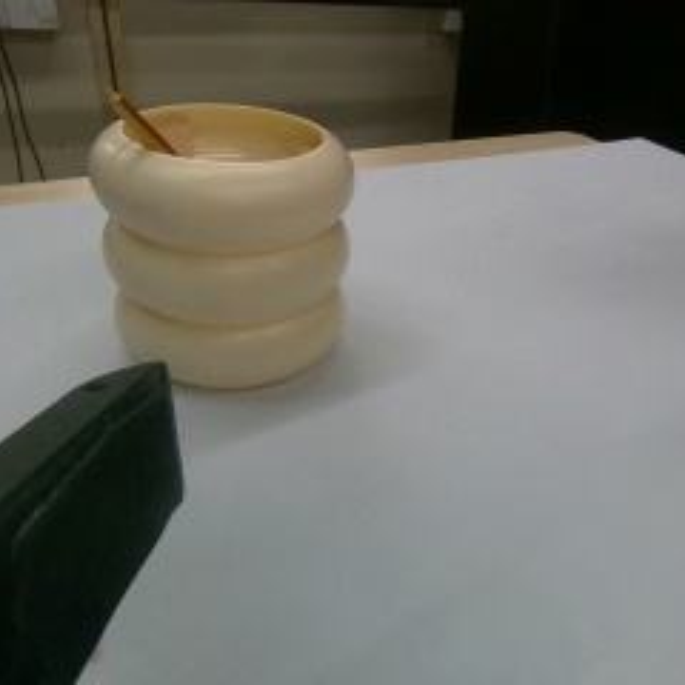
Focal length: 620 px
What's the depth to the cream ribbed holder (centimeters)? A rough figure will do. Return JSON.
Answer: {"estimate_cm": 22}
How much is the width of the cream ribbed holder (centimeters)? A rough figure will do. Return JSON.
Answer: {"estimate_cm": 10}
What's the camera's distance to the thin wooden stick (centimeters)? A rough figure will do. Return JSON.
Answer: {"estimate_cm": 22}
